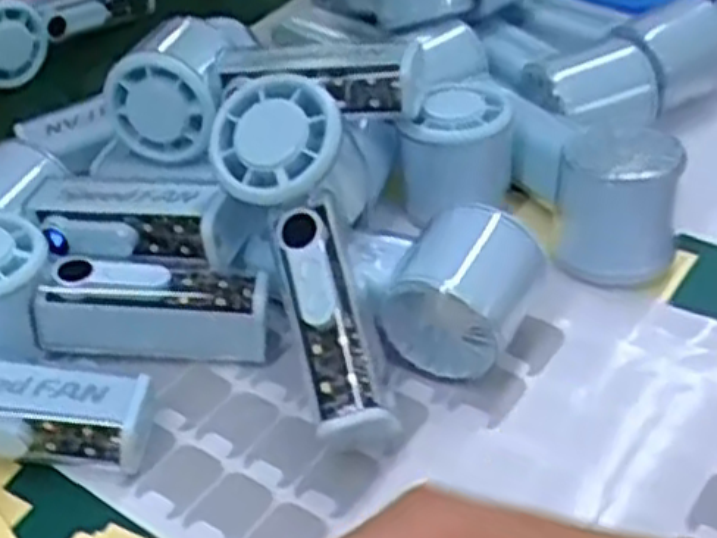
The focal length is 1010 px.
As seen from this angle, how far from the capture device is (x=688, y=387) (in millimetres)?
434

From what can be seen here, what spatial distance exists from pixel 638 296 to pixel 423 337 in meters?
0.111

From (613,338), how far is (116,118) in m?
0.262

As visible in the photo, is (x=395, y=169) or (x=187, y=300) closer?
(x=187, y=300)

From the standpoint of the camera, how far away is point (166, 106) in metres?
0.492

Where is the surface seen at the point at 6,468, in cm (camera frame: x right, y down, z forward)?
(-14.5, 8.2, 40.5)

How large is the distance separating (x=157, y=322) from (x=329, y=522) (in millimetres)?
118

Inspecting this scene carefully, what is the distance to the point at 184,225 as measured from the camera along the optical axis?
44.5 cm

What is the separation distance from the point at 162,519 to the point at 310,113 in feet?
0.575

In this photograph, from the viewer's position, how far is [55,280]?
0.427 metres

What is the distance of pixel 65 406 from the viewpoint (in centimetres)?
39.2

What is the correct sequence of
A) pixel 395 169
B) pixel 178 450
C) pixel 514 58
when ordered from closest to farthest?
pixel 178 450, pixel 395 169, pixel 514 58

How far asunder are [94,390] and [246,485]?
7.2 centimetres

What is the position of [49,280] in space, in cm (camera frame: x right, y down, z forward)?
(-13.3, 0.5, 42.6)

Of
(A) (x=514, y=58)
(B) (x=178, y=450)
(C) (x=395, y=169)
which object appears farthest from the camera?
(A) (x=514, y=58)

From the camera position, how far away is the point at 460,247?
0.467 metres

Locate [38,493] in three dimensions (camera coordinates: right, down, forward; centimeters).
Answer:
(-13.0, 9.1, 39.9)

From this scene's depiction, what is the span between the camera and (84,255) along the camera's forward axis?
454 millimetres

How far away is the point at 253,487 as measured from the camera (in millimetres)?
400

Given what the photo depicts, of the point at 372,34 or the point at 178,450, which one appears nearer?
the point at 178,450

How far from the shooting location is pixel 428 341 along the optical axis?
0.430 metres

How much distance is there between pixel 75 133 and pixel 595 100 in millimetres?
279

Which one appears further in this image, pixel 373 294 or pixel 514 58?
pixel 514 58
